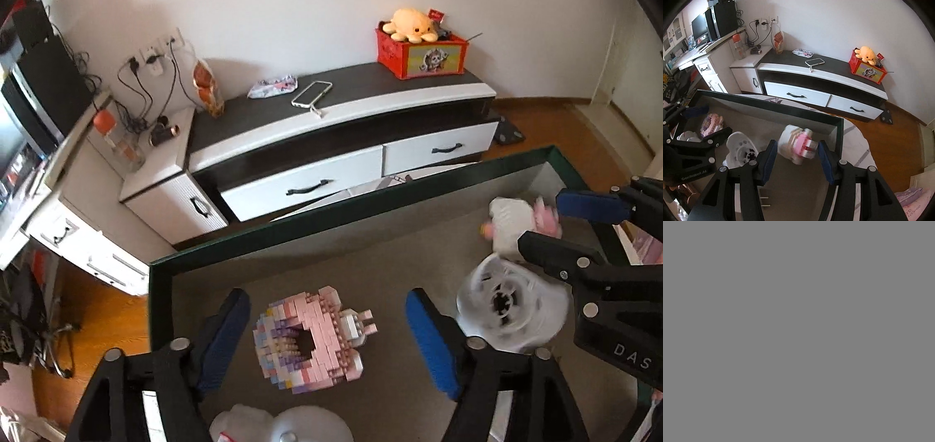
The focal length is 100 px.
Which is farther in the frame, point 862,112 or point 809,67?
point 862,112

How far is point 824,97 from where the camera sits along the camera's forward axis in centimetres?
85.7

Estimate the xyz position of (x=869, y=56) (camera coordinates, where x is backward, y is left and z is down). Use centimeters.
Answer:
(-56.7, -56.9, -47.3)

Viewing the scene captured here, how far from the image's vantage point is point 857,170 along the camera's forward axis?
0.066 meters

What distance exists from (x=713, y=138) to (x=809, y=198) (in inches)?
5.92

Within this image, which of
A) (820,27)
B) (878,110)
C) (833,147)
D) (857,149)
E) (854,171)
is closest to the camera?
(854,171)

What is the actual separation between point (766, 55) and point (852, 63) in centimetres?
80.4

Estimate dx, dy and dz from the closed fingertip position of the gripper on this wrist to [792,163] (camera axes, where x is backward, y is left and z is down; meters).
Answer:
(-0.011, 0.008, 0.030)

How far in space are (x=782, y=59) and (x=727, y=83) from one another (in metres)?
0.566

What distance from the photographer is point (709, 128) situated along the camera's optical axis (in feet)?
0.433

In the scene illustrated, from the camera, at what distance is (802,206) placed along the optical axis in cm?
10.8

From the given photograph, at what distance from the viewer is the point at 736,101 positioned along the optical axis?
0.142 m

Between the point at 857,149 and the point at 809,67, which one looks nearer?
the point at 857,149

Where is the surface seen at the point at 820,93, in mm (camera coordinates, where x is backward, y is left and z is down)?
(-824, -189, -191)

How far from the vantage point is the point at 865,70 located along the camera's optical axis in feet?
2.233

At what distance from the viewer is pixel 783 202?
110 mm

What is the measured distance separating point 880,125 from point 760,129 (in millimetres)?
1333

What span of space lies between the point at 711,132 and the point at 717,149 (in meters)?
0.033

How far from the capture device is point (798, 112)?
0.130 metres

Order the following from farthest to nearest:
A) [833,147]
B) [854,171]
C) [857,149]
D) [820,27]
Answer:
[820,27] > [857,149] > [833,147] > [854,171]

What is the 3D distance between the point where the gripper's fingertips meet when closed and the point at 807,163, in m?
0.036

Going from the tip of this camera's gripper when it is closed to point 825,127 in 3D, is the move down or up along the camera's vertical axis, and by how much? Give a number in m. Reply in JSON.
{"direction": "up", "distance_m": 0.021}

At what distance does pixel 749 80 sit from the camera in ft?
2.861

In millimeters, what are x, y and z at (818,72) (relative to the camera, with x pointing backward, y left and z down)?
(-727, -162, -330)

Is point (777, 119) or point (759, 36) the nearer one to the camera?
point (777, 119)

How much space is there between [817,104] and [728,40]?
103.0 cm

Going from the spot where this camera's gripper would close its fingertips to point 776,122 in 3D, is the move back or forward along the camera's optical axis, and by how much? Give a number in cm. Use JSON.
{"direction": "forward", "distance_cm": 3.1}
